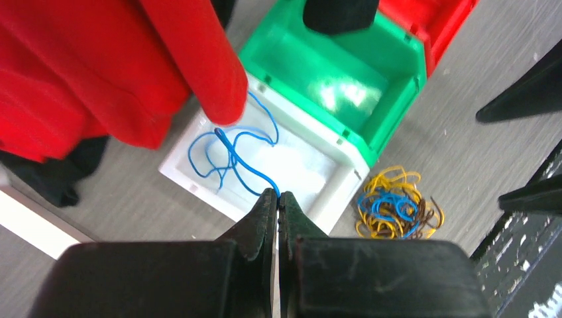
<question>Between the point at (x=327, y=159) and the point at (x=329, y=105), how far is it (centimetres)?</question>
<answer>6.6 centimetres.</answer>
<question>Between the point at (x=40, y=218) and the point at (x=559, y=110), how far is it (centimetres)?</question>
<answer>48.9 centimetres.</answer>
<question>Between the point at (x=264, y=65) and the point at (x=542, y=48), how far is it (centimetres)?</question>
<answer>36.4 centimetres.</answer>
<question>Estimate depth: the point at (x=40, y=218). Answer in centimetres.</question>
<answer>30.5 centimetres.</answer>
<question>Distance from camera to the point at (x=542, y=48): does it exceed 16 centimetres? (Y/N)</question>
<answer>Y.</answer>
